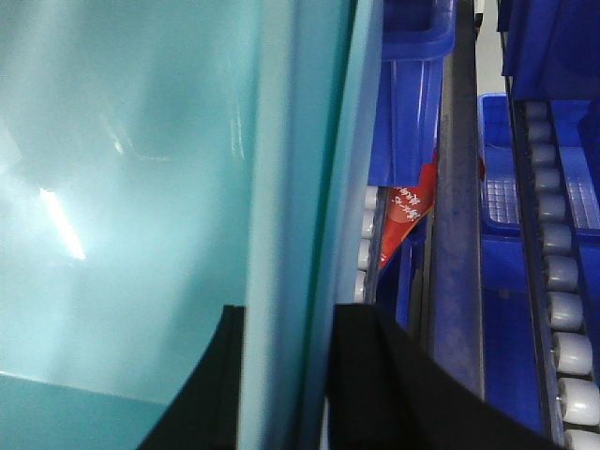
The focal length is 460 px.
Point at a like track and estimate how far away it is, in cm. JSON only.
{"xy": [562, 280], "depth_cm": 39.3}
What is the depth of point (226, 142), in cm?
21.5
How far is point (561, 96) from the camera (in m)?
0.49
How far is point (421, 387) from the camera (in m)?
0.08
